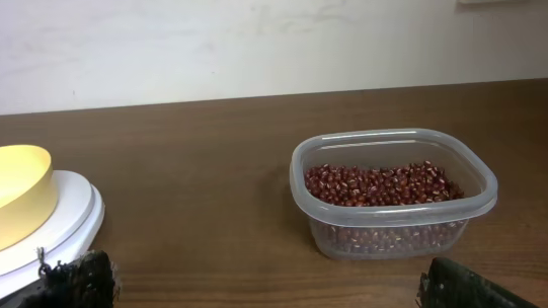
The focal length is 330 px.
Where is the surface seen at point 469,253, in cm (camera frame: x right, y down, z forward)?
(17.2, 8.8, 28.9)

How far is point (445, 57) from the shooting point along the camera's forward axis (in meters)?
0.584

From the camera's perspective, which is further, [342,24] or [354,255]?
[342,24]

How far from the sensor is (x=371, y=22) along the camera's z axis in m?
0.550

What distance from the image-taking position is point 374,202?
0.944 ft

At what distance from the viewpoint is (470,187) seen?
280 millimetres

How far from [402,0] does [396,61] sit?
101 mm

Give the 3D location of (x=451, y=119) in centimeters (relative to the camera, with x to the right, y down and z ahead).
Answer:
(26.8, -5.3, 49.6)

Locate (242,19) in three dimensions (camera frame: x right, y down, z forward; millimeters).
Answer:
(-52, -222, 540)

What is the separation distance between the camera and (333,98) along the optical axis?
582 millimetres

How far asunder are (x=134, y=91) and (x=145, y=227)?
0.343 m

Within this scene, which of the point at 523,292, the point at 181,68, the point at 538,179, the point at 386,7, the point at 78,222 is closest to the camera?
the point at 523,292

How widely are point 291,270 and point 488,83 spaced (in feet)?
1.787

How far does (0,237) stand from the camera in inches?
10.24

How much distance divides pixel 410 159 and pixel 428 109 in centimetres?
23.4

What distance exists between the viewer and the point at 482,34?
0.565 m

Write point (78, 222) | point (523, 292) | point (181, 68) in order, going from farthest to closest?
1. point (181, 68)
2. point (78, 222)
3. point (523, 292)

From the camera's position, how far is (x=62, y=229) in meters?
0.295

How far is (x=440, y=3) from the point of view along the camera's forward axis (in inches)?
21.14

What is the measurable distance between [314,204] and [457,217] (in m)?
0.102

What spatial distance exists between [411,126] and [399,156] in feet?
0.573

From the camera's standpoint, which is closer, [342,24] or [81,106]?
[342,24]

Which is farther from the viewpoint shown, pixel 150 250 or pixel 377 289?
pixel 150 250
